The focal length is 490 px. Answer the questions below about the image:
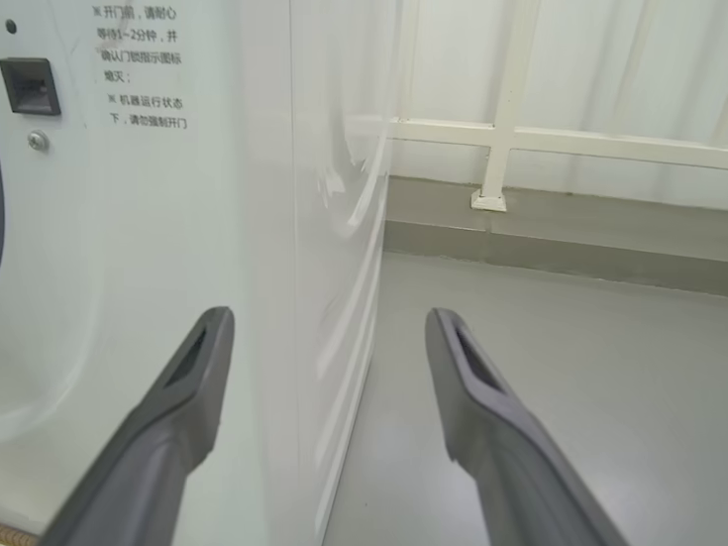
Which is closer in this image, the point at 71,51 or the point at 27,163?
the point at 71,51

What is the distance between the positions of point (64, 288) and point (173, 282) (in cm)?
7.9

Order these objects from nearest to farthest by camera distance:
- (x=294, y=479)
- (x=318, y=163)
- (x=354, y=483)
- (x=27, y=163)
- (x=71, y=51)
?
(x=71, y=51)
(x=27, y=163)
(x=318, y=163)
(x=294, y=479)
(x=354, y=483)

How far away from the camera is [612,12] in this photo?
85.8cm

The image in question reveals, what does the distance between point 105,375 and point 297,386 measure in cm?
9.9

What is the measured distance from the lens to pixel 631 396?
2.303 ft

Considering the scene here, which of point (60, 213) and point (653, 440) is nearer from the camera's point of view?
point (60, 213)

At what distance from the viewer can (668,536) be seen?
53.3 cm

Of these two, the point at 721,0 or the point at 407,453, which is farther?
the point at 721,0

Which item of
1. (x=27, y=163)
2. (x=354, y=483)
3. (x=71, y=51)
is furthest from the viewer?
(x=354, y=483)

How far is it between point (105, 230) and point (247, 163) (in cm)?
6.6

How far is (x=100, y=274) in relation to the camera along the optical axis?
0.187 meters

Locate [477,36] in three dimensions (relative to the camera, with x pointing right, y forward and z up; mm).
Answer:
(209, 889, 437)

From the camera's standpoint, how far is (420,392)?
26.29 inches

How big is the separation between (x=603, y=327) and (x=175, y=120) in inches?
32.73

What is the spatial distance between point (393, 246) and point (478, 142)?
0.865 ft

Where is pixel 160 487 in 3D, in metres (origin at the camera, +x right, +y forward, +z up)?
(-0.027, 0.063, -0.028)

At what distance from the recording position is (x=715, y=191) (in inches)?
41.90

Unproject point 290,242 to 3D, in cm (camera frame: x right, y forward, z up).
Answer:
(-3.3, 21.3, 1.4)

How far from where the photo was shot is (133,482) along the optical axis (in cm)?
6.0

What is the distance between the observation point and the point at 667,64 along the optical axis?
893 mm

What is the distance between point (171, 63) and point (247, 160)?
37mm

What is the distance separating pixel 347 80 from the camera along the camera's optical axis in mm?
268
